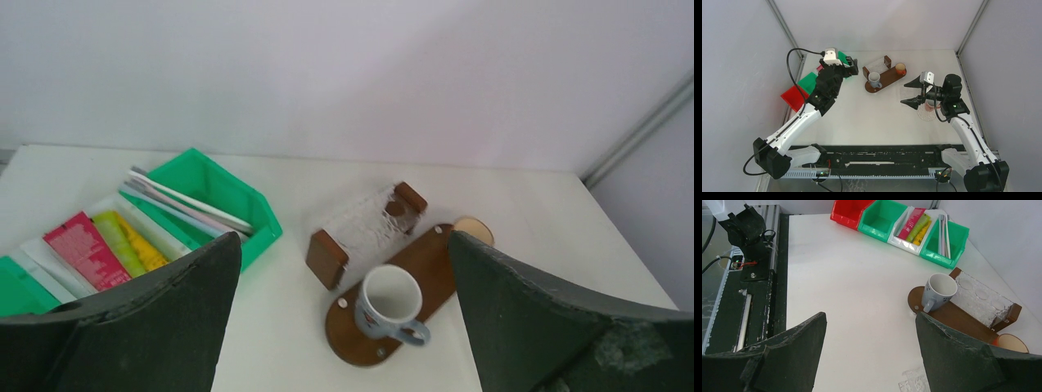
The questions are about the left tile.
Query: Is the brown tray at <430, 257> positioned less than 20 centimeters from the arm's fingertips?
a) No
b) Yes
Result: a) No
